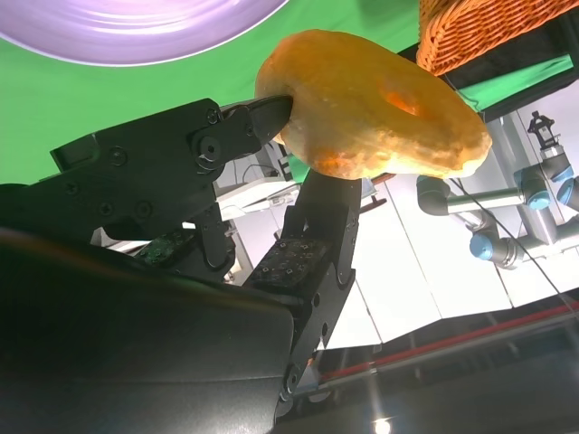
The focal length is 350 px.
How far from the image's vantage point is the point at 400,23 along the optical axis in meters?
0.420

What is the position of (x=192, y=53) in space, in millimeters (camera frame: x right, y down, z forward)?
(-73, -117, 251)

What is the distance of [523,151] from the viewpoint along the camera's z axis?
1461 mm

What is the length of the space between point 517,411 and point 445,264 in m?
1.824

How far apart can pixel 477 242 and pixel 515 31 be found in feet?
4.539

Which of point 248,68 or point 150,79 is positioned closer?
point 150,79

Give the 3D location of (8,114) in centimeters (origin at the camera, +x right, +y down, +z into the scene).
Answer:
(-21.6, -7.7, 26.2)

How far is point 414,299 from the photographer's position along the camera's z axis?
6.568ft

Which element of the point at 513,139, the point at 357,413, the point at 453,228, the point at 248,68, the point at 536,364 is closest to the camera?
the point at 248,68

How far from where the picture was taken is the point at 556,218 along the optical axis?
151.1 centimetres

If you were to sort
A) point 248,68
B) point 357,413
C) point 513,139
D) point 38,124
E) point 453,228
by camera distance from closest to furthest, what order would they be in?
point 38,124 → point 248,68 → point 513,139 → point 453,228 → point 357,413

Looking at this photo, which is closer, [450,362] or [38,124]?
[38,124]

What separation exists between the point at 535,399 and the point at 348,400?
1.924 metres

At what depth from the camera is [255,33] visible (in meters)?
0.303

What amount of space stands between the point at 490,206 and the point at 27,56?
4.790ft

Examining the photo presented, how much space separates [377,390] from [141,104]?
14.825ft

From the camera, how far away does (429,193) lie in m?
1.442

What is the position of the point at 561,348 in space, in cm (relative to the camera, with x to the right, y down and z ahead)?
(249.0, 123.8, 323.4)

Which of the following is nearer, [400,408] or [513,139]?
[513,139]

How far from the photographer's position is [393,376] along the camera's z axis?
4.026 meters

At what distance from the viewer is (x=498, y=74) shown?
0.750 meters

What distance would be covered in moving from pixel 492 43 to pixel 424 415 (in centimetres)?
365.9

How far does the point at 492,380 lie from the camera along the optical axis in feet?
10.657
